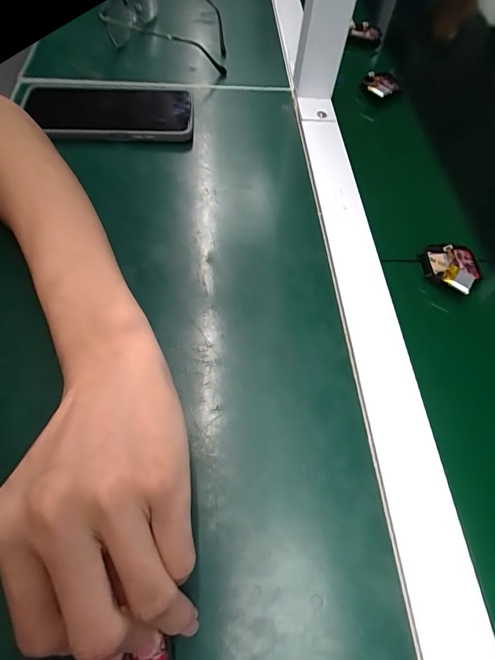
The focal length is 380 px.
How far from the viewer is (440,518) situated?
1.261ft

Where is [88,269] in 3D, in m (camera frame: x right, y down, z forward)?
(-0.094, -0.036, 0.226)

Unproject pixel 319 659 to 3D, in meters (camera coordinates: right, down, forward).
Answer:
(0.035, 0.162, 0.189)

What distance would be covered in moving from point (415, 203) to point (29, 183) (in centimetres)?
152.4

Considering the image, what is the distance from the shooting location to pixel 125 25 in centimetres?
41.3

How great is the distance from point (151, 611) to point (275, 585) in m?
0.08

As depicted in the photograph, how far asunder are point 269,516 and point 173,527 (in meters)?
0.08

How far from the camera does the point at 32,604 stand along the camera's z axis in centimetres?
14.4

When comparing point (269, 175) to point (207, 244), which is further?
point (269, 175)

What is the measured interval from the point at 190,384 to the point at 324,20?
0.47m

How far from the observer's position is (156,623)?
0.15 m

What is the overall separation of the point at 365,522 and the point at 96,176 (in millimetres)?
343

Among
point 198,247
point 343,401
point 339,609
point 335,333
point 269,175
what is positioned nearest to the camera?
point 339,609

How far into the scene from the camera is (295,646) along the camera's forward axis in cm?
19.1

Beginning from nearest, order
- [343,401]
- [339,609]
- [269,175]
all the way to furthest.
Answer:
1. [339,609]
2. [343,401]
3. [269,175]

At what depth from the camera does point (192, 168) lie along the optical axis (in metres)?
0.36

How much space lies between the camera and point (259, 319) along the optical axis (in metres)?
0.29

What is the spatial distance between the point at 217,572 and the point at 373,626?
0.08 m

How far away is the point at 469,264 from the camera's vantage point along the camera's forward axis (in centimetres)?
32.1

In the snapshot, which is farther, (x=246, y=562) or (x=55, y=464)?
(x=246, y=562)

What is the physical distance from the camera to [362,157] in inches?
47.49

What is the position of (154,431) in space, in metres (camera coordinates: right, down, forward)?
(-0.041, 0.045, 0.170)

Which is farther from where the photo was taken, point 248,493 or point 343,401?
point 343,401
